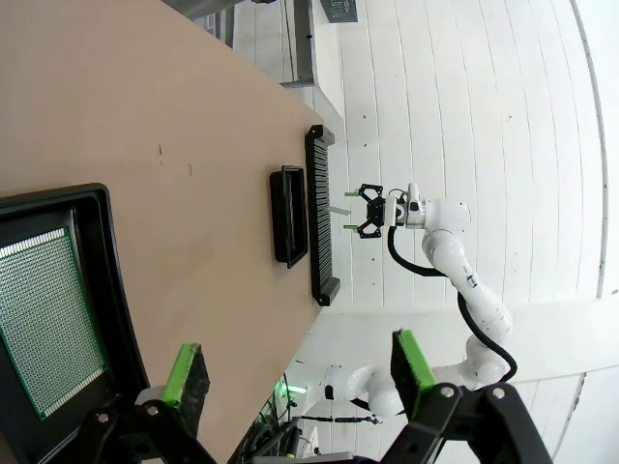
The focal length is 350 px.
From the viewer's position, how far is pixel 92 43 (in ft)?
0.69

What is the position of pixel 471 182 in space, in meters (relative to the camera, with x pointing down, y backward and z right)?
(-0.324, -1.905, 0.959)

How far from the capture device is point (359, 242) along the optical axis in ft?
6.88

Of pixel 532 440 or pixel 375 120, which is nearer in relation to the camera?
pixel 532 440

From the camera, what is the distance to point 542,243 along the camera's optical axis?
186.0 cm

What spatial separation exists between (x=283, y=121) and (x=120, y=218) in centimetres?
49.5

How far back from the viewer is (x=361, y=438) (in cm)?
238.2

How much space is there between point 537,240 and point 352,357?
1399mm

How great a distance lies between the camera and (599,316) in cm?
177.3

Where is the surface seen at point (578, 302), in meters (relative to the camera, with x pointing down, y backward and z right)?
(0.437, -1.821, 1.805)

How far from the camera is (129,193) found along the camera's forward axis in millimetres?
276

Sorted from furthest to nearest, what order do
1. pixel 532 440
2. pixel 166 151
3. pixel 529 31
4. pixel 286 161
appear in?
pixel 529 31
pixel 286 161
pixel 166 151
pixel 532 440

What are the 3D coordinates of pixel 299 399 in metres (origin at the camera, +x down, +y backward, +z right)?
(0.518, -1.031, -0.032)

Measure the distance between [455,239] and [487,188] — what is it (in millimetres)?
1280

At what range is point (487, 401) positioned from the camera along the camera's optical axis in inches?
3.43

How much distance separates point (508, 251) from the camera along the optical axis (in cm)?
191.9

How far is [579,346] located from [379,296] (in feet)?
5.00

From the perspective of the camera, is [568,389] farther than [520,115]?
Yes

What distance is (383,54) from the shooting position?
6.214 ft

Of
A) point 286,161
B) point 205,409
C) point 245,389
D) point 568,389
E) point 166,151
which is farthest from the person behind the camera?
point 568,389

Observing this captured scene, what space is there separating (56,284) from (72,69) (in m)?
0.16

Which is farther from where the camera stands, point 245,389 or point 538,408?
point 538,408

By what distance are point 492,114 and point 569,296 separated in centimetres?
130.2
